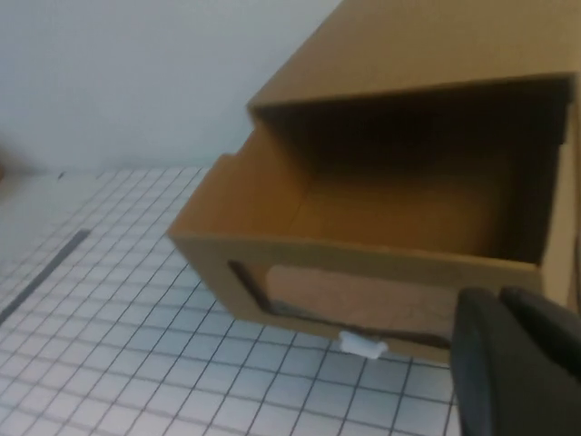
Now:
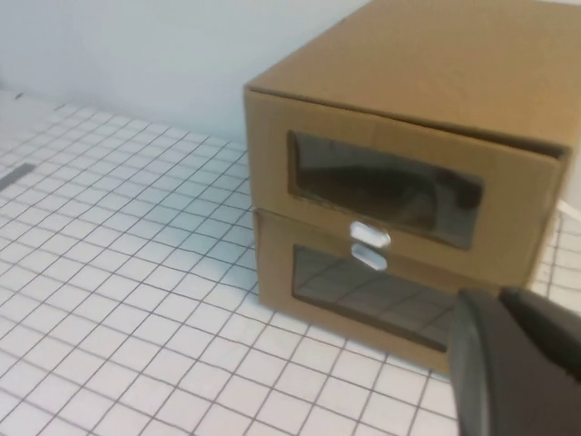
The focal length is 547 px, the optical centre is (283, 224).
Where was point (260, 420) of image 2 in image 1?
[348, 419]
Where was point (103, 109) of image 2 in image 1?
[139, 166]
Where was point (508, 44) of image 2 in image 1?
out of view
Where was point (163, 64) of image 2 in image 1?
[182, 109]
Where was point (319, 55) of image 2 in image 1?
[316, 54]
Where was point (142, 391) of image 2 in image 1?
[230, 417]
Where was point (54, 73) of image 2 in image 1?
[86, 145]
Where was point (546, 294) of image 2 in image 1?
out of view
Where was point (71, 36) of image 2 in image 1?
[93, 107]
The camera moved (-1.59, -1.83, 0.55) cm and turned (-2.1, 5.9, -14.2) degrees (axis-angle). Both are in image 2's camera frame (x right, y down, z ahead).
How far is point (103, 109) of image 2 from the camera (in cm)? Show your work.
In image 1: (139, 166)
Lens distortion: small
Without the rotation = (139, 166) rotated by (2.1, -5.9, 14.2) degrees = (99, 102)
Shift in y = 102 - 109 = -7 px, too small to triangulate
Depth by eye ≈ 119.0 cm
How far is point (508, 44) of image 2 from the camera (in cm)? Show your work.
In image 1: out of view, so can't triangulate
Depth by eye ≈ 56.2 cm
